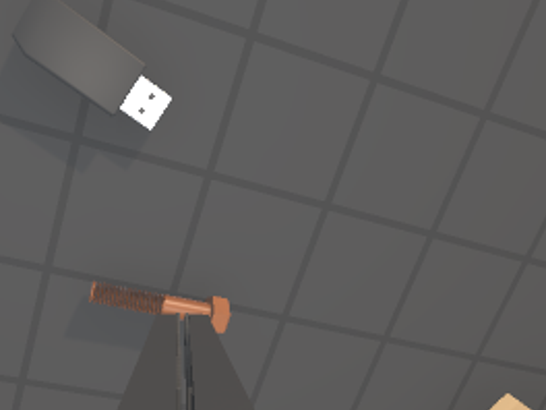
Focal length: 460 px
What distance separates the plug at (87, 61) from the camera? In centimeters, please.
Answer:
The camera is 13.0 cm from the plug at (87, 61).
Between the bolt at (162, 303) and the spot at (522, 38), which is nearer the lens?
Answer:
The bolt at (162, 303) is the nearer one.
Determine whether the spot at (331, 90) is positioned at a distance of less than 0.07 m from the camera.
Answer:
No
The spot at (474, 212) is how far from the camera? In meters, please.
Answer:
Looks like 0.206 m.
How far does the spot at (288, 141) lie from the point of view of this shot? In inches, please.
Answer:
The spot at (288, 141) sits about 6.7 in away.
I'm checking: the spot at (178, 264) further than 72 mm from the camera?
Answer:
Yes
